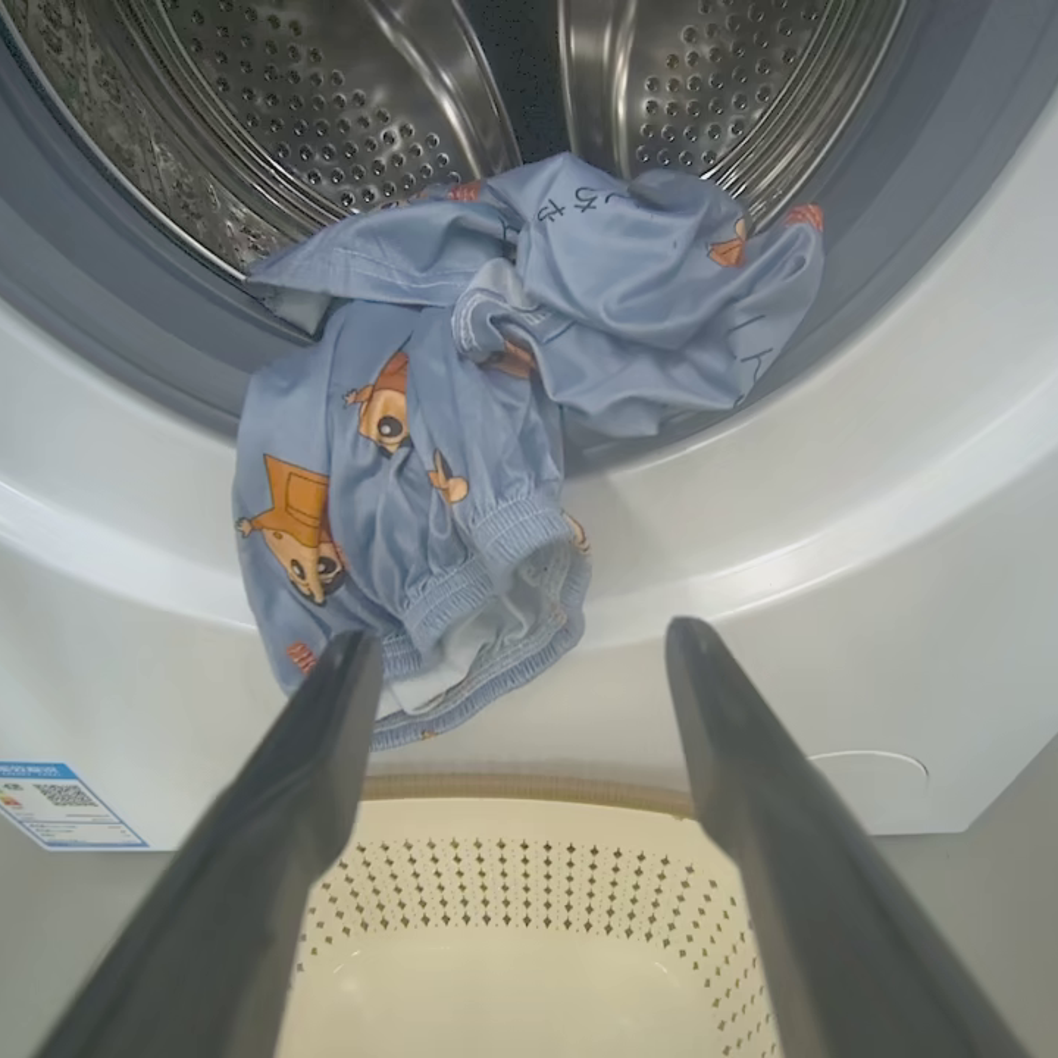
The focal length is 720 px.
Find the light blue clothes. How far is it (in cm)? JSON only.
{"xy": [485, 413], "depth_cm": 20.0}
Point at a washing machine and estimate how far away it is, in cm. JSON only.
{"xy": [927, 513], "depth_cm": 23.9}
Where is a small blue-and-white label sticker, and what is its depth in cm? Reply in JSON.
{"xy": [47, 803], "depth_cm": 36.8}
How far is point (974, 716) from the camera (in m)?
0.31
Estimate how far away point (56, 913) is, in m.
0.41
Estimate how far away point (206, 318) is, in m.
0.24
